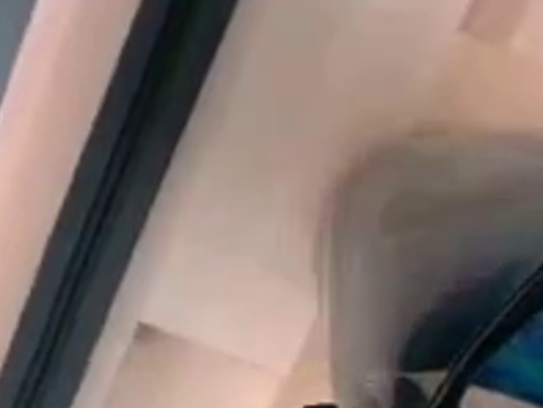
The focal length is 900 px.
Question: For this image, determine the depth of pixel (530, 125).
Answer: It's roughly 23.5 cm from the lens.

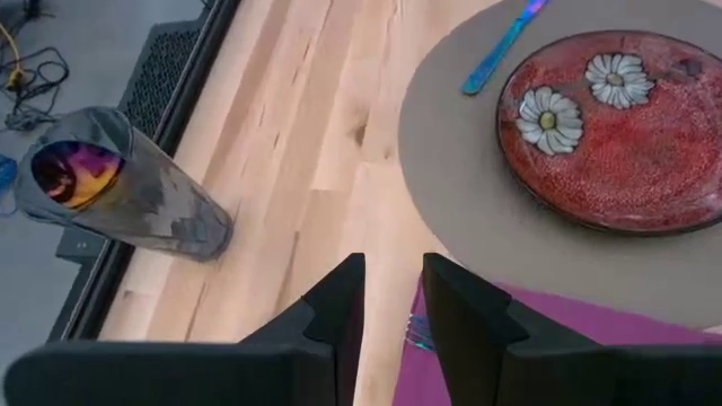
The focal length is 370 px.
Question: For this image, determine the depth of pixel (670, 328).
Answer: It's roughly 26.4 cm from the lens.

